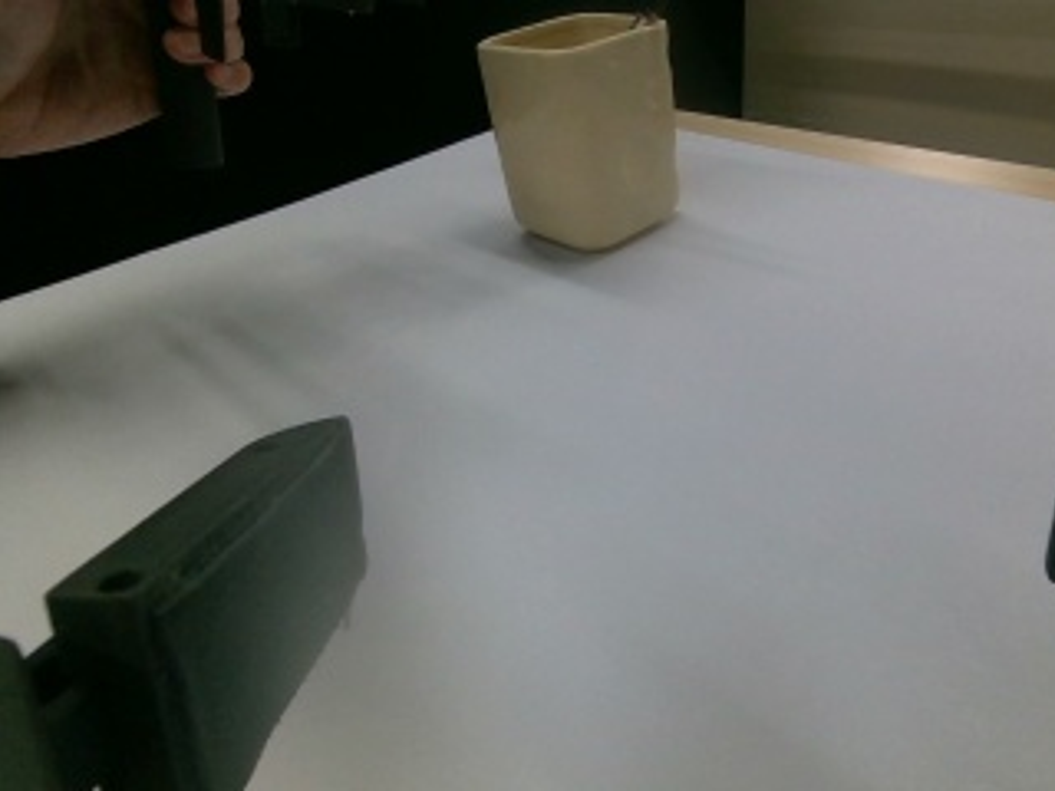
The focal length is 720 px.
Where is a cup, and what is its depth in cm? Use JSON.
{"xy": [578, 77], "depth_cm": 34.6}
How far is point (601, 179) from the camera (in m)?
0.378
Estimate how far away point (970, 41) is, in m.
1.295
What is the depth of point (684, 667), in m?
0.195
